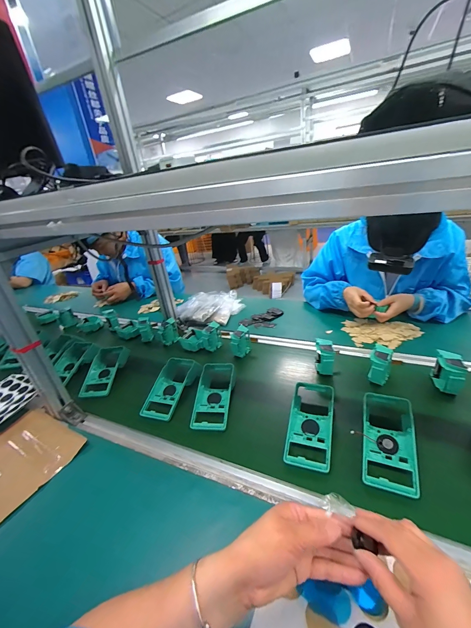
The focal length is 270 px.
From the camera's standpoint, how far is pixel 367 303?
0.839 metres

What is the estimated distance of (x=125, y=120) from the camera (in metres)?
0.745

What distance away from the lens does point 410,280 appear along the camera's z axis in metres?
0.883

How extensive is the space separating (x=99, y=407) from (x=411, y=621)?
2.517 ft

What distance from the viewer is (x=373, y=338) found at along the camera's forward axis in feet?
2.640

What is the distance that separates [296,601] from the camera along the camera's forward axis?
0.314 meters

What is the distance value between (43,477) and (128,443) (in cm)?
16.2

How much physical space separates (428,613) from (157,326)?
36.67 inches

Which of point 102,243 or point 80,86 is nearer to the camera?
point 102,243

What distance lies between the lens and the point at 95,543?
46.1 centimetres

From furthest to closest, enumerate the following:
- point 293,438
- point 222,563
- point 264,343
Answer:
point 264,343
point 293,438
point 222,563

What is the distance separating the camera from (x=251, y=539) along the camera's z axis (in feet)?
0.878

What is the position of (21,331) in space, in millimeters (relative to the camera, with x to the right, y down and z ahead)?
(-540, 45, 679)

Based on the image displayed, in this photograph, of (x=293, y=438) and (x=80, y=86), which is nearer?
(x=293, y=438)

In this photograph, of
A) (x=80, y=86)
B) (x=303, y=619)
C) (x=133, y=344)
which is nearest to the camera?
(x=303, y=619)

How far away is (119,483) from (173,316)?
578mm

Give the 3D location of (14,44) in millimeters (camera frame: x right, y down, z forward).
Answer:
(-579, -708, 708)

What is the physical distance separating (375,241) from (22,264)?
2.222 m

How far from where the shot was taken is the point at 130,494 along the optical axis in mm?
510

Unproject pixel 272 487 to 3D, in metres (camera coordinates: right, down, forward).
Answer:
(0.062, 0.291, 0.454)

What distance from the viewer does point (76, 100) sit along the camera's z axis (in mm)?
2014

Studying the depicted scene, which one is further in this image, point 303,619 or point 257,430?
point 257,430

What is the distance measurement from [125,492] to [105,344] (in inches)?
29.22
